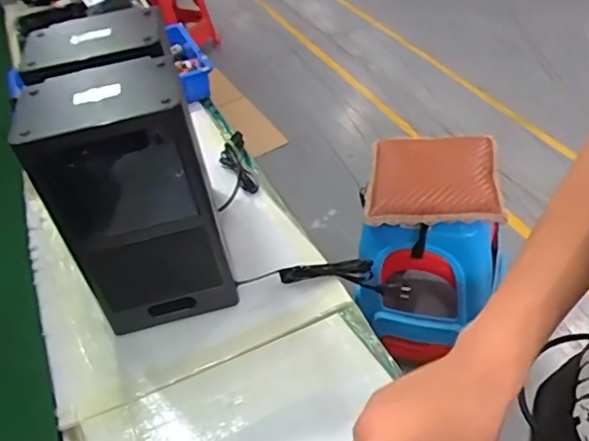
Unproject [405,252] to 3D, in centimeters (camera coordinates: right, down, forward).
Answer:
(25.8, 7.5, 137.9)

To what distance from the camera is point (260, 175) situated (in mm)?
1127

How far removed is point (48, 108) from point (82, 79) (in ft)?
0.226

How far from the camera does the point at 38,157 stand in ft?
2.193

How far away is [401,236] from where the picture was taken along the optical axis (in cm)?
137.1

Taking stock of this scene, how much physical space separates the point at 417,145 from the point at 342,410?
79.8 cm

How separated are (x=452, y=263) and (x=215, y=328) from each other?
2.221 ft

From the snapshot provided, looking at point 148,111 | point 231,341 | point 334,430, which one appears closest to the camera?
point 148,111

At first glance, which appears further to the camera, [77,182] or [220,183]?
[220,183]

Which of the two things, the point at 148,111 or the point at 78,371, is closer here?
the point at 148,111

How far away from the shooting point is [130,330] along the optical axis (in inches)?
34.51

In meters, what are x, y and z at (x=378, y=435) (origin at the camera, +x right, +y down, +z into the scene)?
(0.054, 0.138, 0.379)

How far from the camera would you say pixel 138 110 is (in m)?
0.665

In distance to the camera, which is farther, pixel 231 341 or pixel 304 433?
pixel 231 341

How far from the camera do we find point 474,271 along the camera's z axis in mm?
1375

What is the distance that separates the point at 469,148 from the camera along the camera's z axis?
139.6 cm

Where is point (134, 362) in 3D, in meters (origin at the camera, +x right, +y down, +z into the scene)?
(-0.232, 0.205, 0.857)

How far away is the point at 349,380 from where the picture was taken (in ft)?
2.562

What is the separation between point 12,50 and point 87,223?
1.506 meters

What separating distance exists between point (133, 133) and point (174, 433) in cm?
37.9

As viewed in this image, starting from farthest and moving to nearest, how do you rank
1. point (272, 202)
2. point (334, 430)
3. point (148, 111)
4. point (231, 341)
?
point (272, 202) > point (231, 341) > point (334, 430) > point (148, 111)

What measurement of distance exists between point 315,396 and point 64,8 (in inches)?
65.83

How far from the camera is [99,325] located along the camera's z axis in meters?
0.900
